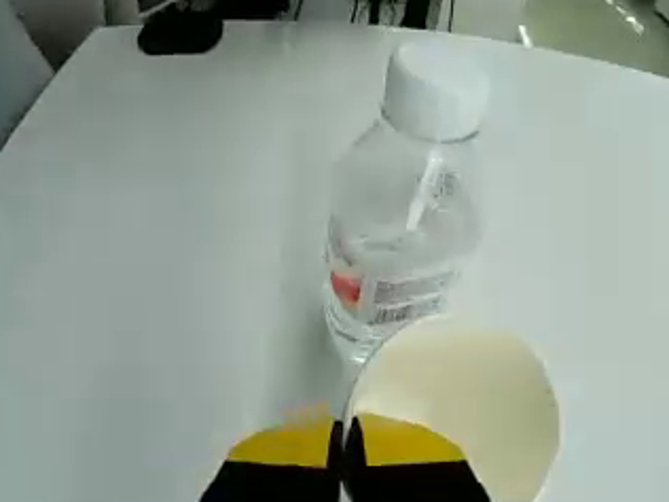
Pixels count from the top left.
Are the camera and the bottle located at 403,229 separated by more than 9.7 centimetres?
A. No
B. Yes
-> B
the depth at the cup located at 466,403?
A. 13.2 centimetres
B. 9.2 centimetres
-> A
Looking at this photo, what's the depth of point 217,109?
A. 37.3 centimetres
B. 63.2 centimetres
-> A
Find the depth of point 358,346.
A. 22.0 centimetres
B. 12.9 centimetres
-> A
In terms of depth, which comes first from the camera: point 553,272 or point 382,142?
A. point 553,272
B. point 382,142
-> B
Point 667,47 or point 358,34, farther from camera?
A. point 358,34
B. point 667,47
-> B
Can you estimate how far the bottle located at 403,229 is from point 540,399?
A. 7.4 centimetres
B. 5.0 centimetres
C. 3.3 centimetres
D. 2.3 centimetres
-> A
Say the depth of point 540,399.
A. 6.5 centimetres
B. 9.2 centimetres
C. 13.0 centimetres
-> C
